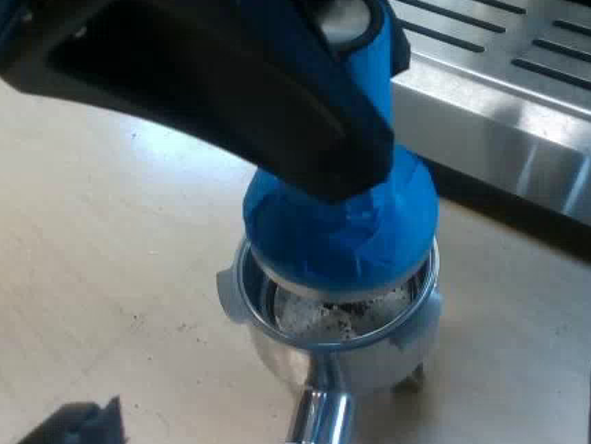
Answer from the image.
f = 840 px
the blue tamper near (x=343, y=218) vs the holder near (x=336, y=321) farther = the holder
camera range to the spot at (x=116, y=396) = 29.4 cm
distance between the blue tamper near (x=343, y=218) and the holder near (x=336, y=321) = 5.3 cm
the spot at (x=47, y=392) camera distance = 29.9 cm
